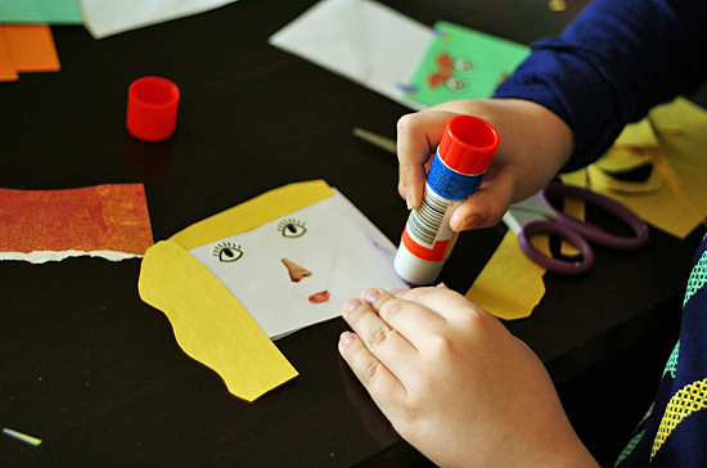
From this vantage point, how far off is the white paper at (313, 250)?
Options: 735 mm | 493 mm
493 mm
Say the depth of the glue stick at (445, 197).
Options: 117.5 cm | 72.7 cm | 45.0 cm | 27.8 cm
45.0 cm
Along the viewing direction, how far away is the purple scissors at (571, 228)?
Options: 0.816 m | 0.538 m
0.538 m
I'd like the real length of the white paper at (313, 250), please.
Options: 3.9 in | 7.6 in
3.9 in
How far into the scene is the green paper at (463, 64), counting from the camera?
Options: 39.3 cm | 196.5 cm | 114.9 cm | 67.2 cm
67.2 cm
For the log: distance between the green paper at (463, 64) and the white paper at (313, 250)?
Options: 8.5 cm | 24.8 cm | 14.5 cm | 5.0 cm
24.8 cm
